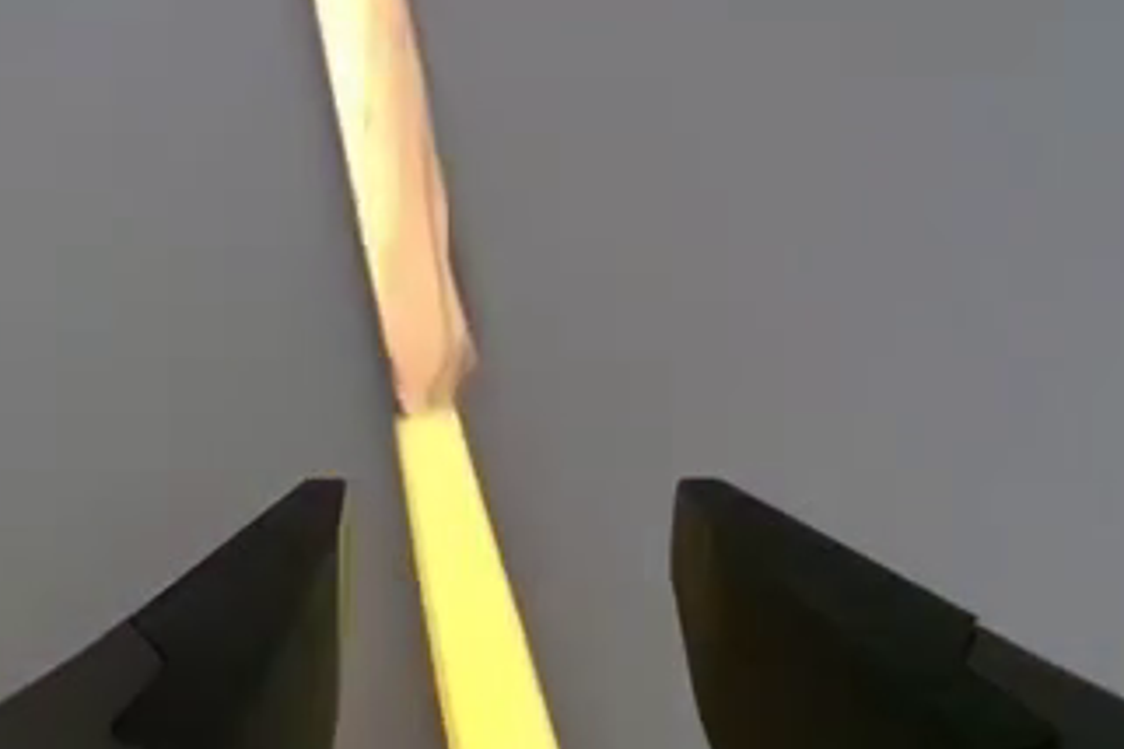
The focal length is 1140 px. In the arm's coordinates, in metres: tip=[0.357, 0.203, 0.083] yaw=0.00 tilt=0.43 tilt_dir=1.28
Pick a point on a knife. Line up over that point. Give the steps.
Knife: at (418, 386)
Spot straight below the gripper: (405, 471)
Gap right in the image ≈ 0.002 m
Gap up in the image ≈ 0.014 m
Image right, in the arm's axes = (cos(yaw), sin(yaw)) = (cos(0.00), sin(0.00)) = (1.000, 0.000)
Image up, in the arm's axes = (-sin(yaw), cos(yaw)) = (0.000, 1.000)
Move = gap right × image right + gap up × image up = 0.002 × (1.000, 0.000) + 0.014 × (0.000, 1.000) = (0.002, 0.014) m
Target = tip + move = (0.357, 0.203) + (0.002, 0.014) = (0.359, 0.217) m
Distance to move = √(0.002² + 0.014²) = 0.014 m
Lined up to begin with (within 0.02 m)? 0.014 < 0.02, so yes
